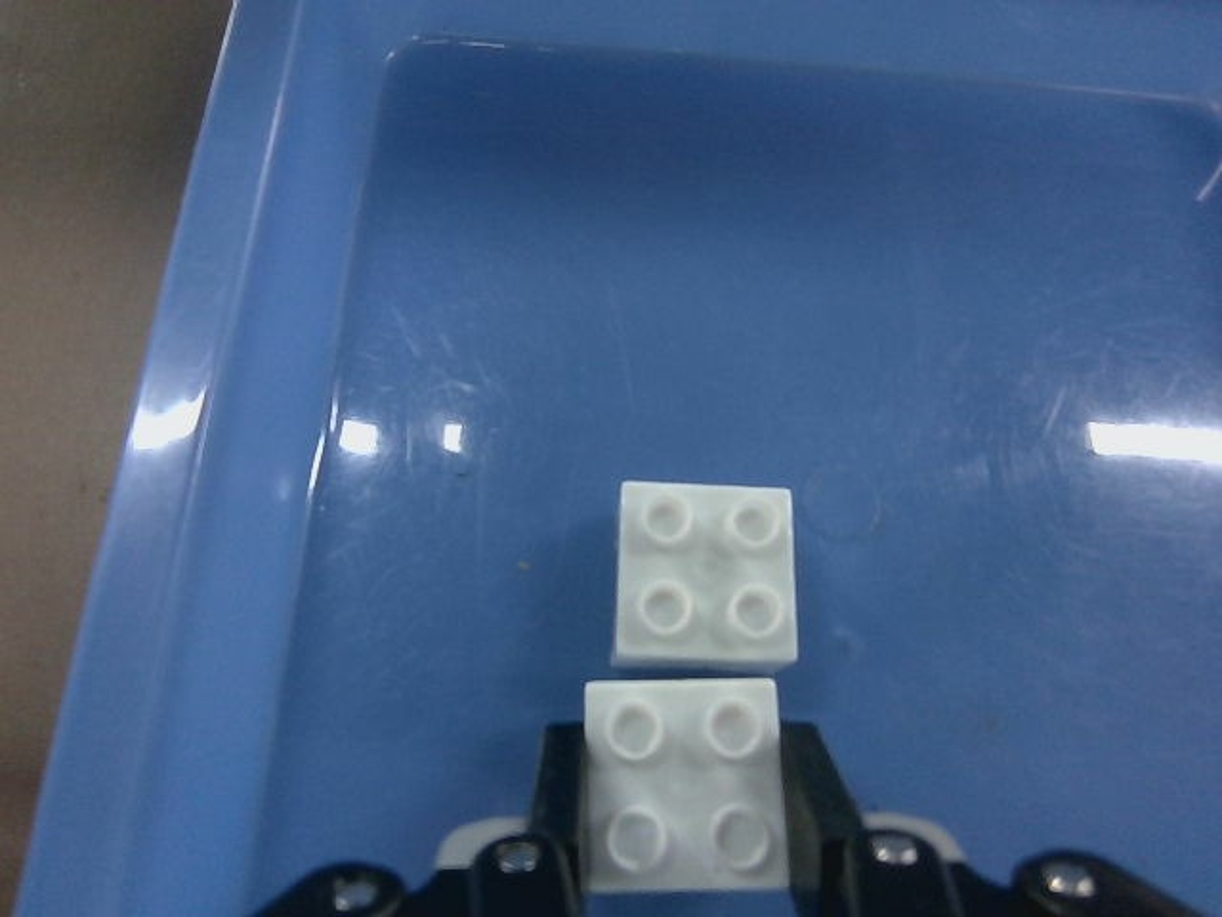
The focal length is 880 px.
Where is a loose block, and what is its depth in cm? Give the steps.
Location: (705, 575)
Edges: (616, 572), (796, 576)
Apparent span = √((796 − 616)² + (576 − 572)²) = 180 px
Physical span ≈ 3.2 cm
Depth = focal length × physical span / apparent span = 880 × 3.2 / 180 = 15.6 cm
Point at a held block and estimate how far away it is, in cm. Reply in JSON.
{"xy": [680, 784], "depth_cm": 13.8}
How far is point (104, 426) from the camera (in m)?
0.181
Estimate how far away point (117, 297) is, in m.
0.191
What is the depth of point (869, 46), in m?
0.219
